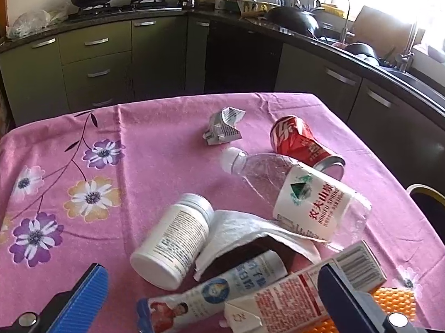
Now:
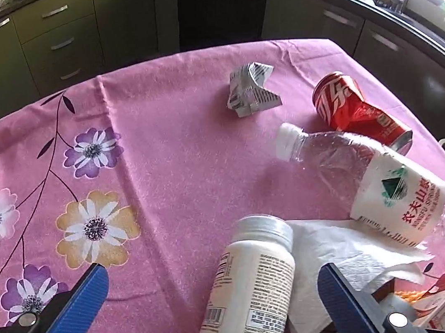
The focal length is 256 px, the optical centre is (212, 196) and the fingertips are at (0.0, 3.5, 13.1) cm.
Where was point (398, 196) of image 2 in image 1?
[303, 196]
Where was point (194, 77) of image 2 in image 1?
[187, 115]
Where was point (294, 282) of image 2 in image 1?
[205, 240]
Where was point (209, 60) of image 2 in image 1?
[201, 104]
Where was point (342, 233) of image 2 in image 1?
[251, 217]
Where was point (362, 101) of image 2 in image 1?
[301, 135]
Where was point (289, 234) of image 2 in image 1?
[209, 209]
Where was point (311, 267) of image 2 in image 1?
[217, 231]
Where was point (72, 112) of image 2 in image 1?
[95, 126]
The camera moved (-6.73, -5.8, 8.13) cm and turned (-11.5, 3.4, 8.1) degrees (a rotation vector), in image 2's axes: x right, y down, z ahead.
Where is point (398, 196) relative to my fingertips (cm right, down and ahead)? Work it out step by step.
Match in image 1: (303, 196)
Lens distortion: too large to triangulate
Depth by eye ~ 15.3 cm
Right of the camera ~ 13.8 cm
Down from the camera ~ 0.0 cm
From the fingertips = (right, down, depth) - fingertips = (13.8, 0.0, 15.3) - (0.0, 3.5, 13.1) = (13.8, -3.5, 2.2) cm
Is that point where the fingertips would close? no
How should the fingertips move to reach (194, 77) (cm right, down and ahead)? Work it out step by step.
Match in image 1: (187, 115)
Lens distortion: large, but it has little effect on this depth
With the camera's turn undone = (187, 115) rotated by (11.5, -3.4, -8.1) degrees = (152, 59)
Disparity in x = 152 - 194 = -42 px
Pixels from centre = 152 - 212 = -60 px
Depth = (focal length * move right - pixels from centre * move ahead) / disparity = (256 * (-6.73) - (-60) * 8.13) / (-42) = (-1722.88 - (-487.8)) / (-42) = -1235.08 / (-42) = 29.4 cm
Right of the camera ~ -2.2 cm
Down from the camera ~ -14.9 cm
From the fingertips = (right, down, depth) - fingertips = (-2.2, -14.9, 29.4) - (0.0, 3.5, 13.1) = (-2.2, -18.4, 16.3) cm
Is that point where the fingertips would close? no
